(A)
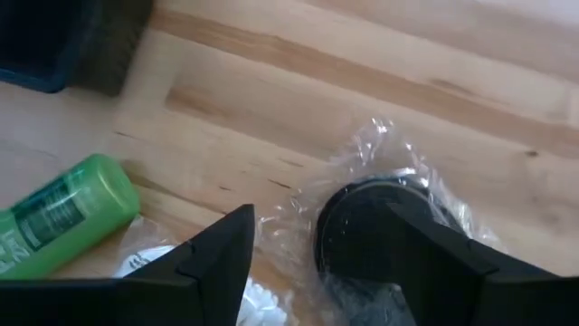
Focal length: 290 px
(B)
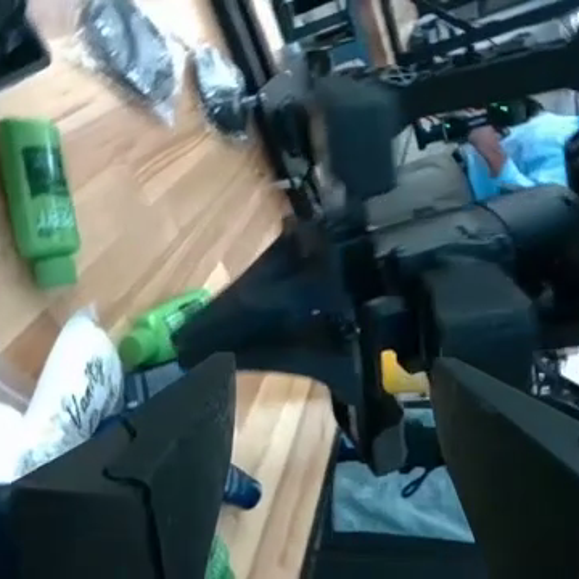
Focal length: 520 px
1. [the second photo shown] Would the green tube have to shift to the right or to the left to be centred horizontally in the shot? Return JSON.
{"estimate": "right"}
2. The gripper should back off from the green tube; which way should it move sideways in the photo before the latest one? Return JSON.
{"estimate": "right"}
